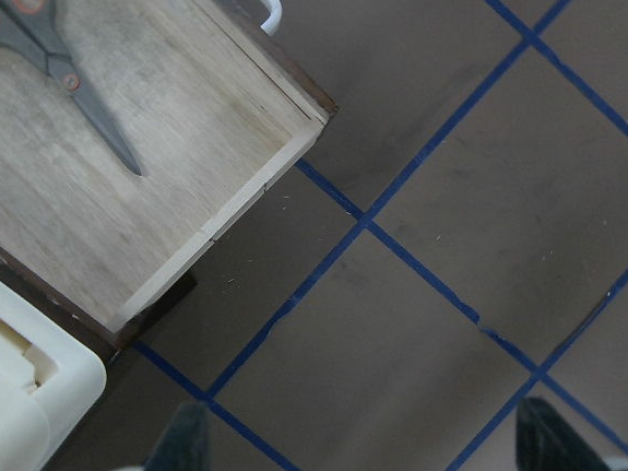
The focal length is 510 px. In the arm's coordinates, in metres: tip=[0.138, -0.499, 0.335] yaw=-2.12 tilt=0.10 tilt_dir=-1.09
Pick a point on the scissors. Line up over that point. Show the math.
Scissors: at (11, 14)
Spot straight below the gripper: (319, 283)
Gap right in the picture ≈ -0.218 m
Gap up in the picture ≈ 0.212 m
Picture right, in the arm's axes = (cos(yaw), sin(yaw)) = (cos(-2.12), sin(-2.12)) = (-0.522, -0.853)
Picture up, in the arm's axes = (-sin(yaw), cos(yaw)) = (0.853, -0.522)
Move = gap right × picture right + gap up × picture up = -0.218 × (-0.522, -0.853) + 0.212 × (0.853, -0.522) = (0.295, 0.075) m
Target = tip + move = (0.138, -0.499) + (0.295, 0.075) = (0.433, -0.424) m
Length of the move = √(0.295² + 0.075²) = 0.304 m
Lined up already (within 0.02 m)? 0.304 ≥ 0.02, so no
